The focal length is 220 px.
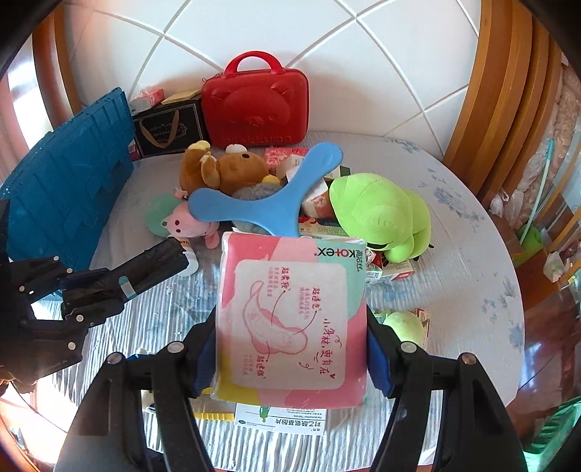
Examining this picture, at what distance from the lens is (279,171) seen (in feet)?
1.388

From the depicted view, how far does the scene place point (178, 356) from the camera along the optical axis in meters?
0.067

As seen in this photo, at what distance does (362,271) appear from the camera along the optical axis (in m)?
0.094

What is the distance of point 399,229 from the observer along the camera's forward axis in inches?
10.04

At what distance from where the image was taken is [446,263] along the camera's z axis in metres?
0.389

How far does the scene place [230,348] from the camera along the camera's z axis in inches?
3.23

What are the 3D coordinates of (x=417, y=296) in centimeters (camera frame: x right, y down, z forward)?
(23.2, 9.2, 35.0)

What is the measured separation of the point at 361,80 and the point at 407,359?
78.4 cm

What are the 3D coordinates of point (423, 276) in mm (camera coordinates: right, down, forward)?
(259, 59, 373)

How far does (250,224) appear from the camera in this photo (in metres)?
0.369

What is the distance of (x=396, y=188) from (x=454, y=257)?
0.890ft

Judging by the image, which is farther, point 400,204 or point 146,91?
point 146,91

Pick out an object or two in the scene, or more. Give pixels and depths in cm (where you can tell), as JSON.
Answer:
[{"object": "blue ribbed hard-plastic crate", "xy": [65, 189]}, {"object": "red moulded bear-face case", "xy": [254, 105], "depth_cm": 49.3}, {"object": "lime-green plush frog", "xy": [381, 214], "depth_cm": 25.3}]

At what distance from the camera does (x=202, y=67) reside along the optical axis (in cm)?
50.5

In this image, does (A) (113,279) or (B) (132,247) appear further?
(B) (132,247)

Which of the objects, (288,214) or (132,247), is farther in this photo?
(132,247)

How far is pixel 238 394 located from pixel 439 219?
1.867ft

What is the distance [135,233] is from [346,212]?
46.9 centimetres
